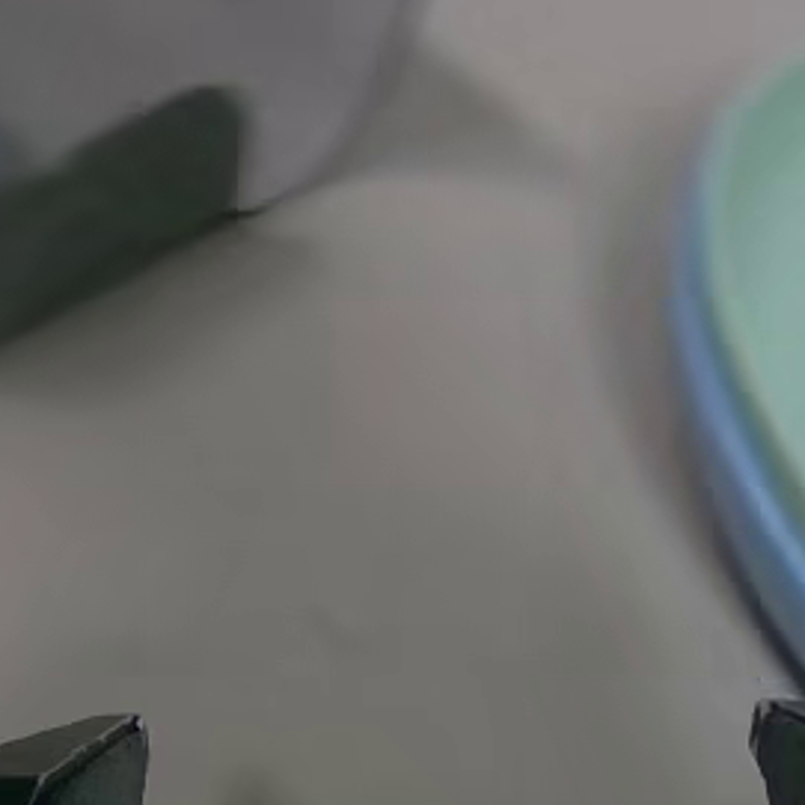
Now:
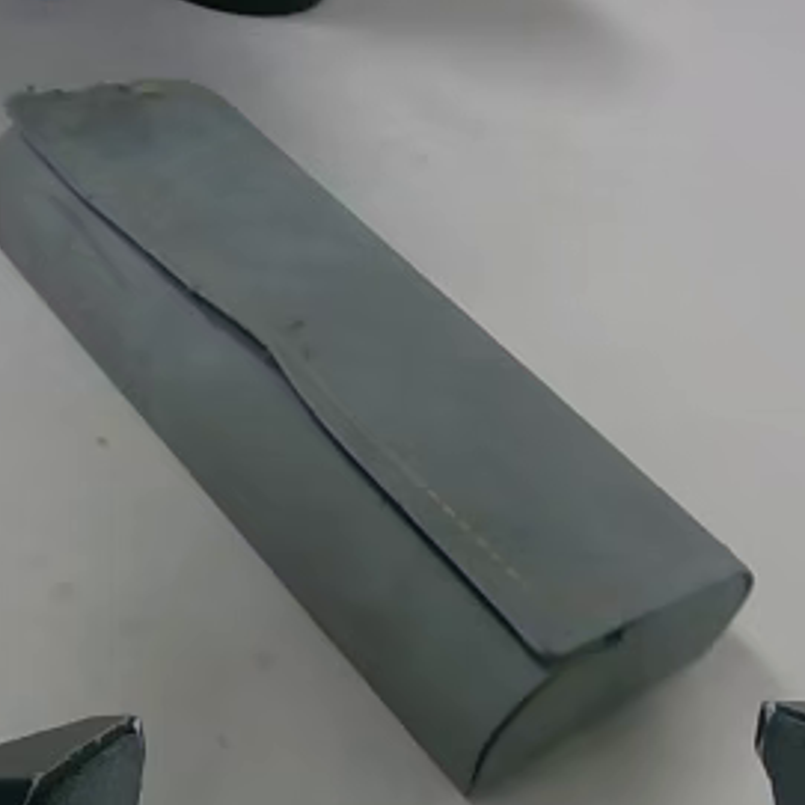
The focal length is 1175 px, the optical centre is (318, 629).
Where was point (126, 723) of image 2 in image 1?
on the gripper
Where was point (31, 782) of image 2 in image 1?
on the gripper
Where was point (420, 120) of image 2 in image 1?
out of view
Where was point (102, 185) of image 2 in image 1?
out of view
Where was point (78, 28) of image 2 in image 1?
out of view
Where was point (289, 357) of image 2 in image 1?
out of view
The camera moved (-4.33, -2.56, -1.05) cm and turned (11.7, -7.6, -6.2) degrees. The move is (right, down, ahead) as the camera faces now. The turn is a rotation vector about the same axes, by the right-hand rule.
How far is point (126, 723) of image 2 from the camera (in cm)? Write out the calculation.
Same point in image 1: it moves with the camera, so can't triangulate
Depth by eye ≈ 10.4 cm
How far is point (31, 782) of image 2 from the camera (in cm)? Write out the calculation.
Same point in image 1: it moves with the camera, so can't triangulate
Depth by eye ≈ 7.9 cm
